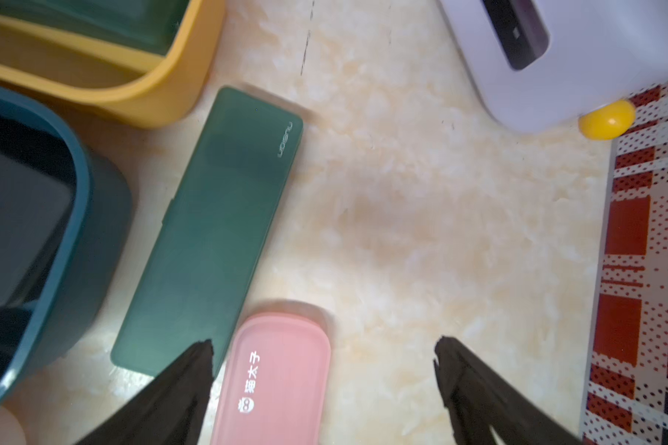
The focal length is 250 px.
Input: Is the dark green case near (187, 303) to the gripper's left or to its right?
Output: left
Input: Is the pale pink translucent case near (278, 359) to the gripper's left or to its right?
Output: left
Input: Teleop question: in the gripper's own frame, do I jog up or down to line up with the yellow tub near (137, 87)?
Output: up
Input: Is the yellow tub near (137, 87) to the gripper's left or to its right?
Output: left
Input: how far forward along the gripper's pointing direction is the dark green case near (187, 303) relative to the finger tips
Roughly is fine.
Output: 3in
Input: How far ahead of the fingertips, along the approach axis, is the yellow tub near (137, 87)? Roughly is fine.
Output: 4in
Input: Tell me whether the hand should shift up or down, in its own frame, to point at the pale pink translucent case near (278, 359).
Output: down
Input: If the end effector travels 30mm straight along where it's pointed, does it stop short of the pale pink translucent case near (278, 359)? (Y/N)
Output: Y
